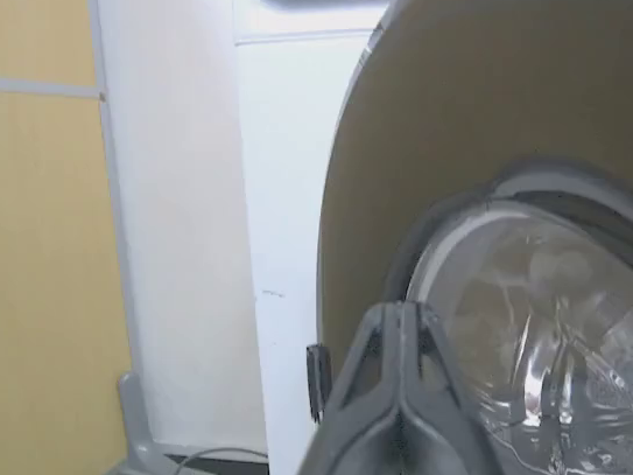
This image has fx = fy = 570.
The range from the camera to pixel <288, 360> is 47.8 centimetres.
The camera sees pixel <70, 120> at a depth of 102.5 centimetres.
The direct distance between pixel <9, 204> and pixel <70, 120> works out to 18.0 centimetres.
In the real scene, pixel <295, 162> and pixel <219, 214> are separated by 63.2 centimetres, point to point.
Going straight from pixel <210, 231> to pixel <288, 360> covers 62.9 centimetres.
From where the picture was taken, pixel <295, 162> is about 45.0 centimetres away.
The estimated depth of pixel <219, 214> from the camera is 106.3 centimetres.
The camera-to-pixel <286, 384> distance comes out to 48.3 centimetres.
